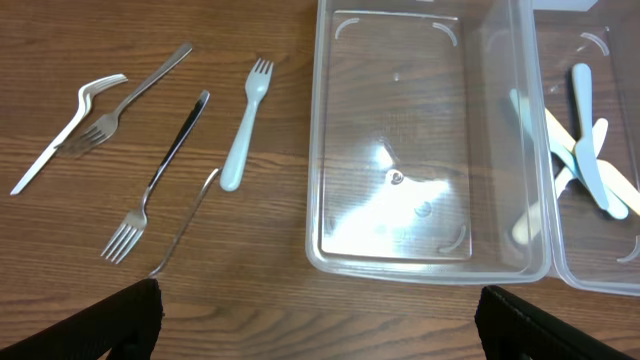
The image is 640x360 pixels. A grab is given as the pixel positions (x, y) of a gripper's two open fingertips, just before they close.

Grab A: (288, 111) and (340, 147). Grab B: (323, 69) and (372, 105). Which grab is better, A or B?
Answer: A

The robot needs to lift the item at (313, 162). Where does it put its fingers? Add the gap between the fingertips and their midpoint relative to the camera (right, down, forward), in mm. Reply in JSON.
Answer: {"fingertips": [[300, 122], [329, 123]], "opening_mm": 28, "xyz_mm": [-6, -56, 313]}

